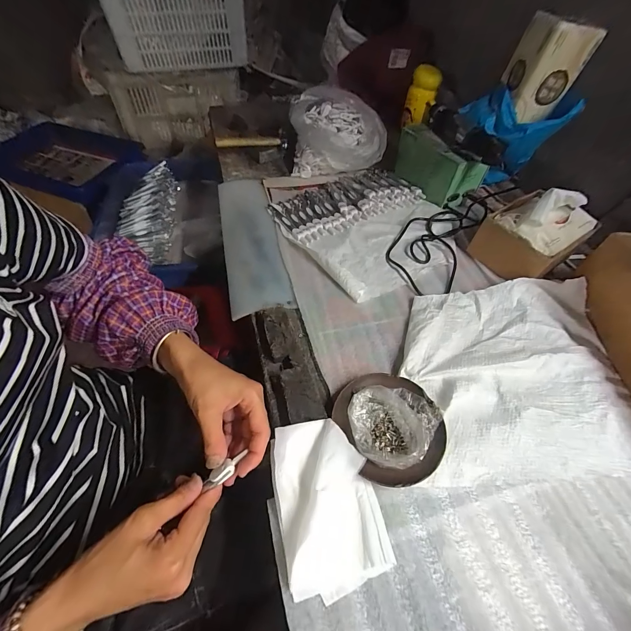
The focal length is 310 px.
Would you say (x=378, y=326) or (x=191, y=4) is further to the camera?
(x=191, y=4)

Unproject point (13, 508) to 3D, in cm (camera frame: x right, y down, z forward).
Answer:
(-24.9, 15.9, 25.8)

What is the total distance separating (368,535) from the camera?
0.277 m

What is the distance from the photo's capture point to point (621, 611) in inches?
10.19

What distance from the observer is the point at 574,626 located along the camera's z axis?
0.834 feet

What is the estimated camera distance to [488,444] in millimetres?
334

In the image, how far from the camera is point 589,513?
302mm

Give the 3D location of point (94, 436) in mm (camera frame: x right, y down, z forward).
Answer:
(-236, 129, 334)

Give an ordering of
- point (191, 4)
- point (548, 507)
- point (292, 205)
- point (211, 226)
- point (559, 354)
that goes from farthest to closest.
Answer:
point (191, 4) > point (211, 226) > point (292, 205) > point (559, 354) > point (548, 507)

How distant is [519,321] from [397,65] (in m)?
0.787

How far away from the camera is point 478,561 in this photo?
27.9 centimetres

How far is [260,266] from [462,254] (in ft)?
1.109

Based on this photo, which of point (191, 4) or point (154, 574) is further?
point (191, 4)

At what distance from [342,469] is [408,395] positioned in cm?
10.5

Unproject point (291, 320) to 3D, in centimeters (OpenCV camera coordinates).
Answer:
(-3.2, 0.7, 43.1)

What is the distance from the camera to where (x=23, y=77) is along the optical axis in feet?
5.078

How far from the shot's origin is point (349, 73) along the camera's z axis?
922 millimetres

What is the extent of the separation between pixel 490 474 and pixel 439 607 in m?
0.125

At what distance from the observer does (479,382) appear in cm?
37.8

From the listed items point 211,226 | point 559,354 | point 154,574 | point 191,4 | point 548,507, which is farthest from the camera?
point 191,4

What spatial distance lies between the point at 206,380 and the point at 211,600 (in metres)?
0.241

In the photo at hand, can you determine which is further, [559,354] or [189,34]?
[189,34]

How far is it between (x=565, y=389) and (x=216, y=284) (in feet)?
1.901
